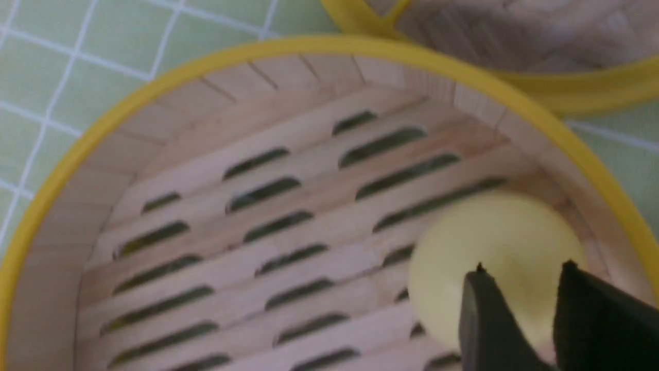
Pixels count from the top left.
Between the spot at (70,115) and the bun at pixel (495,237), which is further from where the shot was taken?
spot at (70,115)
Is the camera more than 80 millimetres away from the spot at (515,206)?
yes
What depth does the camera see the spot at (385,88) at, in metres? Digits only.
0.178
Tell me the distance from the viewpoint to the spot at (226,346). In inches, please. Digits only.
7.2
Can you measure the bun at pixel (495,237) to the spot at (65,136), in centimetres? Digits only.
21.7
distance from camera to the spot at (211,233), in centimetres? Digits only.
18.9
